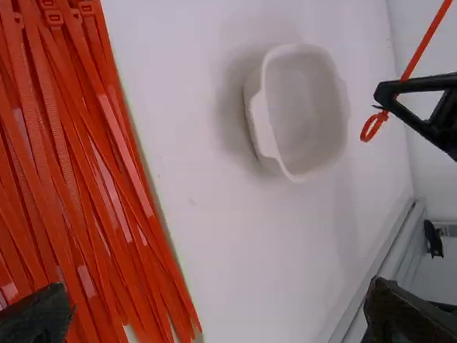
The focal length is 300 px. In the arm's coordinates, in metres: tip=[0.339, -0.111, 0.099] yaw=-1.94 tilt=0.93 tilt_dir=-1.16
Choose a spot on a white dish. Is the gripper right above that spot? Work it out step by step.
White dish: at (297, 109)
Going straight down, the gripper lands at: (76, 264)
Gap right in the image: about 0.276 m
Gap up in the image: about 0.179 m
Image right, in the arm's axes = (cos(yaw), sin(yaw)) = (cos(-1.94), sin(-1.94)) = (-0.361, -0.933)
Image up, in the arm's axes = (-sin(yaw), cos(yaw)) = (0.933, -0.361)
Move = gap right * image right + gap up * image up = 0.276 * (-0.361, -0.933) + 0.179 * (0.933, -0.361) = (0.067, -0.322) m
Goal = tip + move = (0.339, -0.111) + (0.067, -0.322) = (0.406, -0.433) m
Distance to move = sqrt(0.067^2 + (-0.322)^2) = 0.329 m
Lined up (within 0.02 m)? 0.329 >= 0.02, so no
